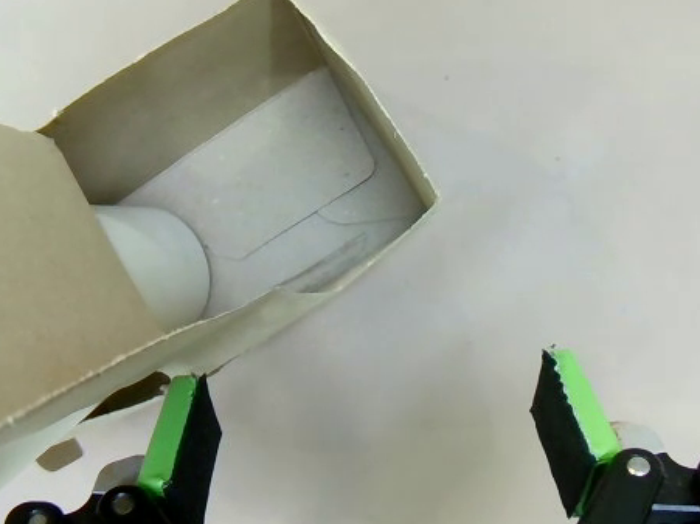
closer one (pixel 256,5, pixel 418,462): Pixel 256,5
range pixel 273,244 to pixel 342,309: 4.2 cm
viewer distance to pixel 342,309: 24.5 cm
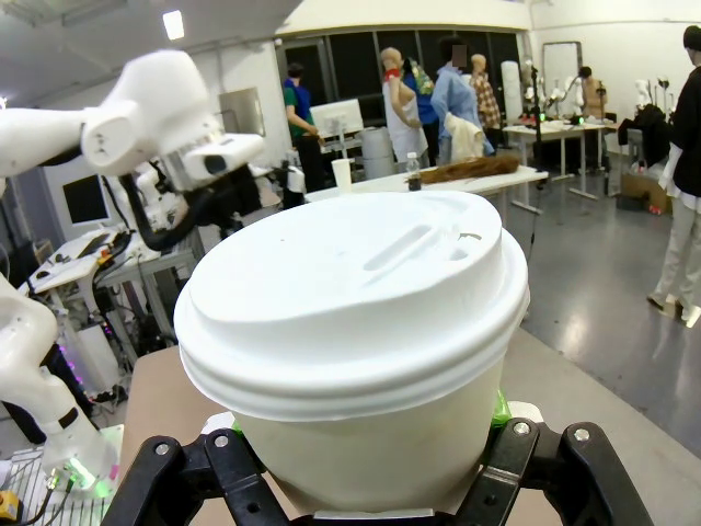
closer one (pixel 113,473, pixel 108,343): Pixel 113,473
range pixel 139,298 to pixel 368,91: 543.1 cm
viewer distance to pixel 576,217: 359.5 cm
